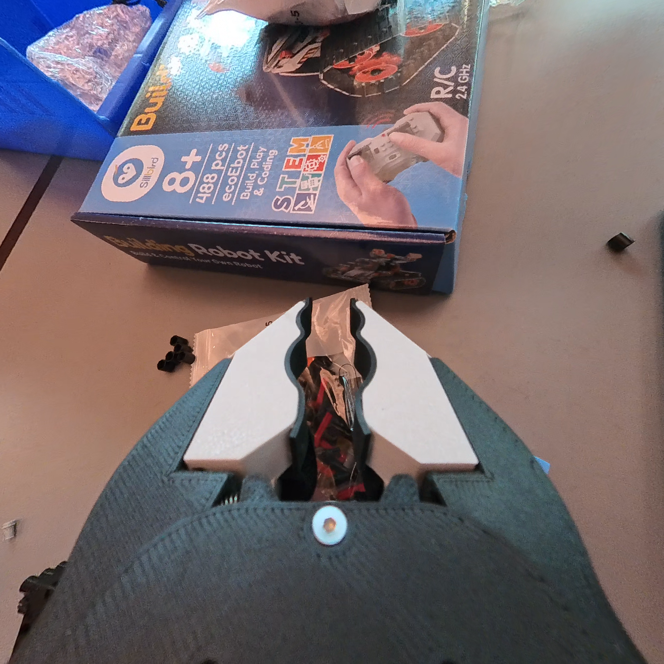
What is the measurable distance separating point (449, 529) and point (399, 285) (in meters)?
0.131

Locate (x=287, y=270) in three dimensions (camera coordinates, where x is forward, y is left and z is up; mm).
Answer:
(177, 28, 39)

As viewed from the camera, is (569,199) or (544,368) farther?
(569,199)

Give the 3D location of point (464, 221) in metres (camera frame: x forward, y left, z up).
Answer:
(0.182, -0.087, 0.072)

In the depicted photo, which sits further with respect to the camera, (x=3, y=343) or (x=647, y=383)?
(x=3, y=343)

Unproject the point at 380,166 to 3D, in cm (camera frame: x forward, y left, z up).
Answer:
(13.5, -2.4, 8.0)

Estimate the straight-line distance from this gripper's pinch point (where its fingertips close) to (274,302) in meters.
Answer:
0.058

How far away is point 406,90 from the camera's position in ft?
0.473

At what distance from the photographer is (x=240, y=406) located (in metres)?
0.076

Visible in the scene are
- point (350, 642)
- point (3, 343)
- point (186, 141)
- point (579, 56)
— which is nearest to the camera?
point (350, 642)

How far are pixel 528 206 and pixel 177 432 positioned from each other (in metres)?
0.220

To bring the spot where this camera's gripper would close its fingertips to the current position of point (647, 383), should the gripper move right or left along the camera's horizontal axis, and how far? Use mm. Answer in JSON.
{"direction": "right", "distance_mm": 156}

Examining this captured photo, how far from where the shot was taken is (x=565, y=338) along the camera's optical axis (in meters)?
0.151

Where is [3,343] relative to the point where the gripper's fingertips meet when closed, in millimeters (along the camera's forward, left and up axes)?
(82, 276, -25)

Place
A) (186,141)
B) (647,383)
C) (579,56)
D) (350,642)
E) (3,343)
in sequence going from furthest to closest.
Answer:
1. (3,343)
2. (579,56)
3. (186,141)
4. (647,383)
5. (350,642)

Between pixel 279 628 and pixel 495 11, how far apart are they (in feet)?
1.248

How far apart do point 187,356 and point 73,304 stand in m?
0.133

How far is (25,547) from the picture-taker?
0.179 m

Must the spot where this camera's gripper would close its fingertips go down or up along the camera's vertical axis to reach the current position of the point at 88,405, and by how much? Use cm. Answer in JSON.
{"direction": "down", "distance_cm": 6.8}

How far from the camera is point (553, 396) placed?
14.4 cm

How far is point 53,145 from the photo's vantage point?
271 mm

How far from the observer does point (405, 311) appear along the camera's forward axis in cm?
17.3

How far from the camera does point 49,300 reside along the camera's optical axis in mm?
237

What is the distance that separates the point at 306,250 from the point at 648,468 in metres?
0.192

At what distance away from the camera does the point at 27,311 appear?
0.239m

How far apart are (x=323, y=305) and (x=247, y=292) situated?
6.1 cm

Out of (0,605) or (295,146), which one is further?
(0,605)
